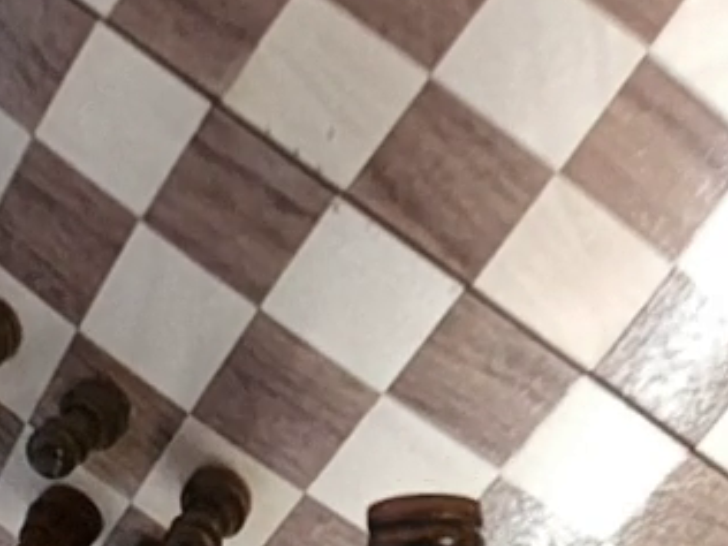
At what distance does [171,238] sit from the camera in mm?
156

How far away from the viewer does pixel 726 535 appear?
0.157 metres

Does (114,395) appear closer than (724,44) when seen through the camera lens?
No

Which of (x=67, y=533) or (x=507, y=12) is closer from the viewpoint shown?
(x=507, y=12)

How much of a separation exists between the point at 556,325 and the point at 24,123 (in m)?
0.119

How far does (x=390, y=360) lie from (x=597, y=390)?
0.043 metres

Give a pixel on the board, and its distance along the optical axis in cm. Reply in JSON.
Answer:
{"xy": [425, 107], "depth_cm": 14.5}

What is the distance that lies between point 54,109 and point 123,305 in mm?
44

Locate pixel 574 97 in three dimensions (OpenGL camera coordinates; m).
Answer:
(0.040, 0.033, -0.141)

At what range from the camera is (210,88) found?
5.83 inches

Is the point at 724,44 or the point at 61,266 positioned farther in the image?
the point at 61,266

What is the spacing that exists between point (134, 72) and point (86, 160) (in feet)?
0.069

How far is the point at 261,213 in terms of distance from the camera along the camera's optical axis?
15.2 cm

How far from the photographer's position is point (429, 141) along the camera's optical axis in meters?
0.146

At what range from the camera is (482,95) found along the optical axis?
0.469ft

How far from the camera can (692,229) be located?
14.4 cm

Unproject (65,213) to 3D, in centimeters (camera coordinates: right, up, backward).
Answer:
(-6.4, 1.2, -15.7)

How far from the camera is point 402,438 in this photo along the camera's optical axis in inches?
6.30
